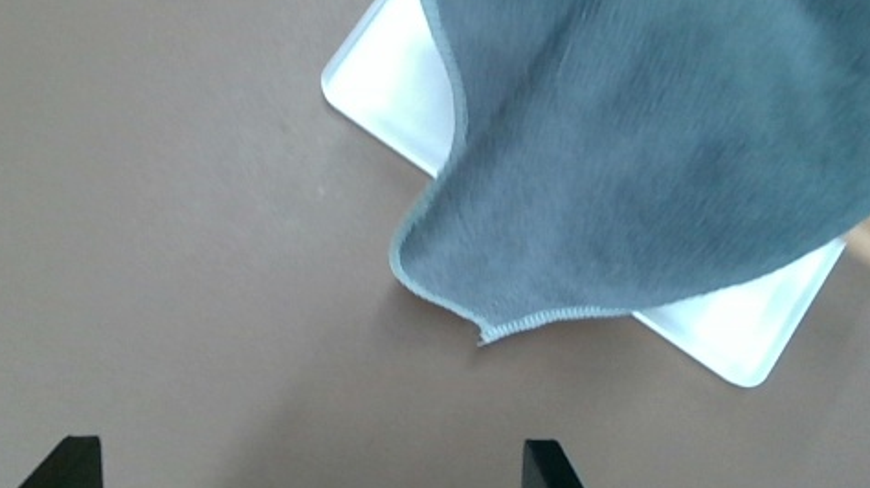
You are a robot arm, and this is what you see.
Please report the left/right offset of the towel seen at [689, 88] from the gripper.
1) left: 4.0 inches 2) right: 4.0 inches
2) right: 4.0 inches
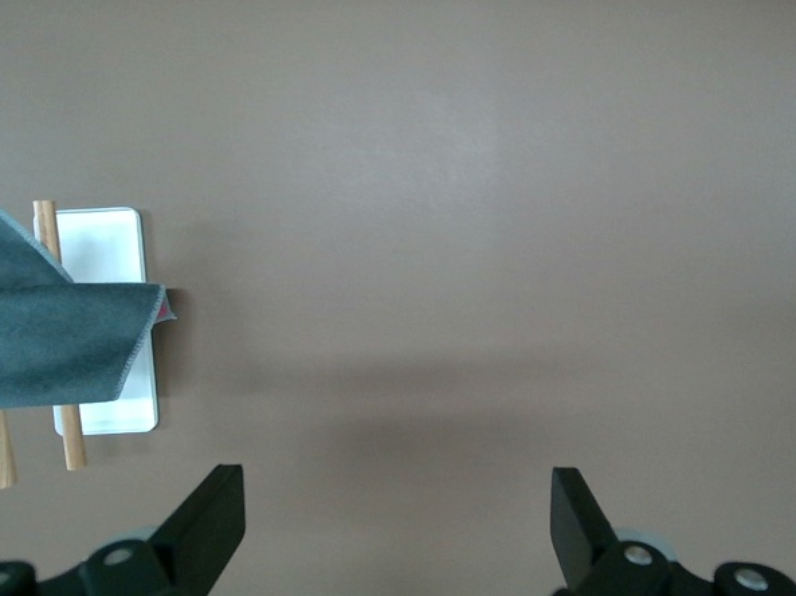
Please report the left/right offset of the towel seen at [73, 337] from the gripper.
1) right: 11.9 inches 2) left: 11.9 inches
2) left: 11.9 inches
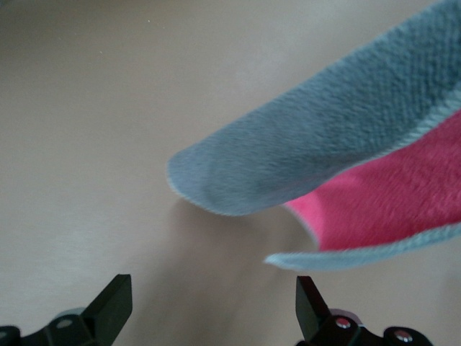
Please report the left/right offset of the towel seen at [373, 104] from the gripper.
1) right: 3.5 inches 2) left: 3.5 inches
1) right: 3.5 inches
